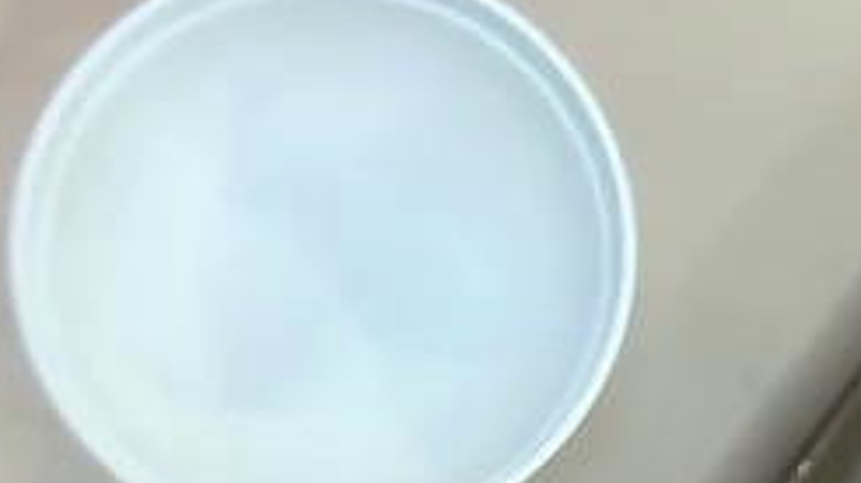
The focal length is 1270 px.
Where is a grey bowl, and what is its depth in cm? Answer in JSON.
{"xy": [323, 246], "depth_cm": 27.0}
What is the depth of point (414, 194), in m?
0.275
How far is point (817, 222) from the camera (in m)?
0.293
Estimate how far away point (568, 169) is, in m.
0.249
